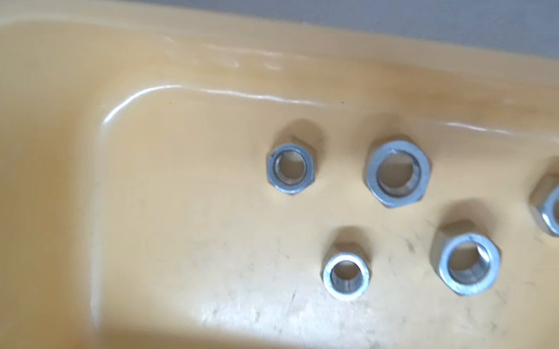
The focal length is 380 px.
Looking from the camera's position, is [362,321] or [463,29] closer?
[463,29]

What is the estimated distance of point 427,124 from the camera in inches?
5.69

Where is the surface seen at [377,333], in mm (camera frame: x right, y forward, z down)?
(44, 166, 66)

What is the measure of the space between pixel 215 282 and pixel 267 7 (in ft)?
0.36

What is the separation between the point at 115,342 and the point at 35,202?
6.9 centimetres

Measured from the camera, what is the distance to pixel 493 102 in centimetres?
13.7

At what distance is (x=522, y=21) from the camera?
5.24 inches

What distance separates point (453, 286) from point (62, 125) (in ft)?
0.54

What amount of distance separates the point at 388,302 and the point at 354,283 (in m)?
0.02

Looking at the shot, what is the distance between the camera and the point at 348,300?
0.17 meters

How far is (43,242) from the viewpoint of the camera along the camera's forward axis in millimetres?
160

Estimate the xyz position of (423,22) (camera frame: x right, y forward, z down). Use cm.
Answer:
(5.6, 14.0, -5.5)

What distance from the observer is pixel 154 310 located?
179 millimetres

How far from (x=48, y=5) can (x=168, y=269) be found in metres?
0.11

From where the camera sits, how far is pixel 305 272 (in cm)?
16.5

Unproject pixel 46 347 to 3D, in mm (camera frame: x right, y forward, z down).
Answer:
(-90, 167, 63)

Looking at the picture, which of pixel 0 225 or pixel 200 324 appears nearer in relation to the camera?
pixel 0 225

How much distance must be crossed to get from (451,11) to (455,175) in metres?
0.06

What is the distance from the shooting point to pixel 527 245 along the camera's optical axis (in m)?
0.14

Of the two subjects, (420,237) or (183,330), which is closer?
(420,237)

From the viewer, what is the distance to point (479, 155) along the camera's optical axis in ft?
0.47
